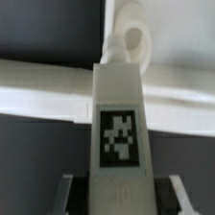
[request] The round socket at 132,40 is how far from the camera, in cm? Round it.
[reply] 15 cm from the camera.
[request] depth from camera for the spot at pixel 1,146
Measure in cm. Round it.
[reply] 22 cm from the camera.
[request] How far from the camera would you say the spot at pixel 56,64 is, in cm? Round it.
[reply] Maybe 17 cm.
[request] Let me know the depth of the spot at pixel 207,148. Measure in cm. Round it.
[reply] Maybe 22 cm.
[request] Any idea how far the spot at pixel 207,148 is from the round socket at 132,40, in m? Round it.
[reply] roughly 0.15 m
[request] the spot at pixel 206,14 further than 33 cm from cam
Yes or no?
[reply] no
